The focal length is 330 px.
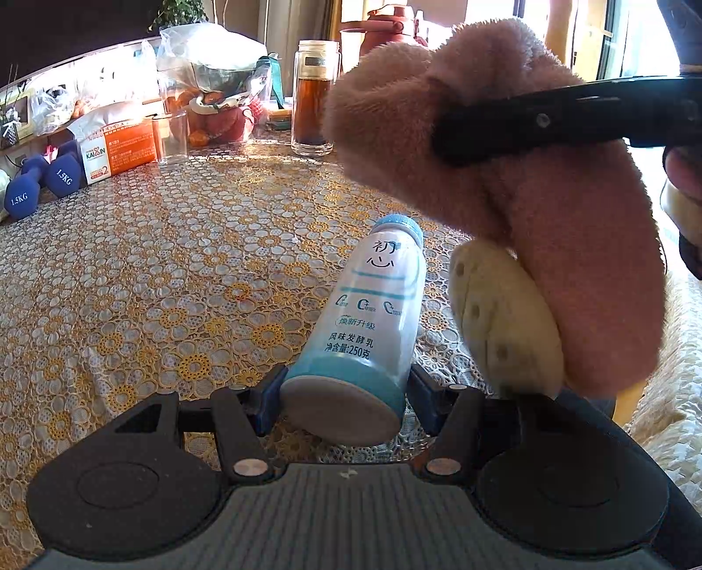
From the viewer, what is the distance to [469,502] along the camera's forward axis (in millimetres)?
48

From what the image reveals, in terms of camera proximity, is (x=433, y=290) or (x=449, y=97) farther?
(x=433, y=290)

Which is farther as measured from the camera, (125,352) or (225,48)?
(225,48)

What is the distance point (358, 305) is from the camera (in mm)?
139

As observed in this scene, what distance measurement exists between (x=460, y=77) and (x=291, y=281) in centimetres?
17.6

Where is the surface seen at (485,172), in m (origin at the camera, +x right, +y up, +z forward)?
(0.047, 0.041, 0.100)

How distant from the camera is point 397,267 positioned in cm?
16.4

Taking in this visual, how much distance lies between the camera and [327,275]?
0.242 m

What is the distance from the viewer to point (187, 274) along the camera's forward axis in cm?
22.8

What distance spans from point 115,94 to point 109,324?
168.7cm

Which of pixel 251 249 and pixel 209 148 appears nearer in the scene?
pixel 251 249

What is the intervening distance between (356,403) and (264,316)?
0.114m

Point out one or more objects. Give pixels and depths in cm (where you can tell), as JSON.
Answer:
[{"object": "potato", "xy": [505, 325]}, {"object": "bottle", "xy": [367, 325], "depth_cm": 13.0}]

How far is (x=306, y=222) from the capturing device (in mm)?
300

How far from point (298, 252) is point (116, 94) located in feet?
5.551

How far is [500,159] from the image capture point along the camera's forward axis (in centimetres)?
9.6

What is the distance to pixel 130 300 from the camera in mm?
200

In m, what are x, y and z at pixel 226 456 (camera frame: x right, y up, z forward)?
(-0.027, -0.036, 0.063)
